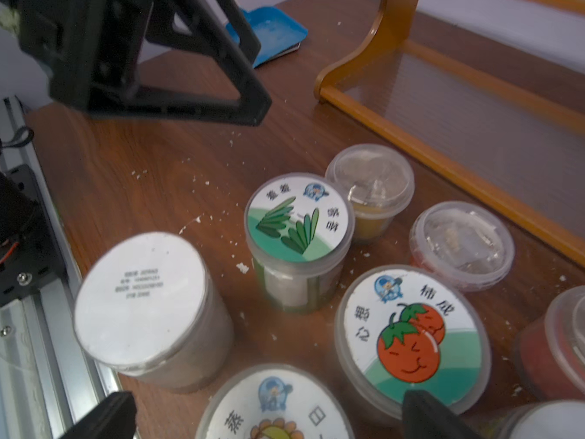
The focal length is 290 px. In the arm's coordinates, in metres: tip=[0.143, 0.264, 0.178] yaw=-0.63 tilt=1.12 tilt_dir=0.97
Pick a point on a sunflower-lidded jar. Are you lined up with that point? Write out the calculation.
Sunflower-lidded jar: at (272, 435)
Spot straight below the gripper: (265, 434)
Gap right in the image ≈ 0.003 m
Gap up in the image ≈ 0.000 m
Image right, in the arm's axes = (cos(yaw), sin(yaw)) = (cos(-0.63), sin(-0.63)) = (0.808, -0.589)
Image up, in the arm's axes = (-sin(yaw), cos(yaw)) = (0.589, 0.808)
Move = gap right × image right + gap up × image up = 0.003 × (0.808, -0.589) + 0.000 × (0.589, 0.808) = (0.002, -0.002) m
Goal = tip + move = (0.143, 0.264) + (0.002, -0.002) = (0.145, 0.262) m
Distance to move = √(0.002² + (-0.002)²) = 0.003 m
Lined up (within 0.02 m)? 0.003 < 0.02, so yes
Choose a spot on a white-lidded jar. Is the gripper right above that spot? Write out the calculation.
White-lidded jar: at (142, 300)
Spot straight below the gripper: (265, 434)
Gap right in the image ≈ -0.072 m
Gap up in the image ≈ 0.061 m
Image right, in the arm's axes = (cos(yaw), sin(yaw)) = (cos(-0.63), sin(-0.63)) = (0.808, -0.589)
Image up, in the arm's axes = (-sin(yaw), cos(yaw)) = (0.589, 0.808)
Move = gap right × image right + gap up × image up = -0.072 × (0.808, -0.589) + 0.061 × (0.589, 0.808) = (-0.022, 0.092) m
Goal = tip + move = (0.143, 0.264) + (-0.022, 0.092) = (0.121, 0.356) m
Distance to move = √((-0.022)² + 0.092²) = 0.095 m
Lined up (within 0.02 m)? 0.095 ≥ 0.02, so no
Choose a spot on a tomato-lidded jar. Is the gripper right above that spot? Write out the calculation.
Tomato-lidded jar: at (413, 337)
Spot straight below the gripper: (265, 434)
Gap right in the image ≈ 0.086 m
Gap up in the image ≈ 0.045 m
Image right, in the arm's axes = (cos(yaw), sin(yaw)) = (cos(-0.63), sin(-0.63)) = (0.808, -0.589)
Image up, in the arm's axes = (-sin(yaw), cos(yaw)) = (0.589, 0.808)
Move = gap right × image right + gap up × image up = 0.086 × (0.808, -0.589) + 0.045 × (0.589, 0.808) = (0.096, -0.014) m
Goal = tip + move = (0.143, 0.264) + (0.096, -0.014) = (0.239, 0.250) m
Distance to move = √(0.096² + (-0.014)²) = 0.097 m
Lined up (within 0.02 m)? 0.097 ≥ 0.02, so no
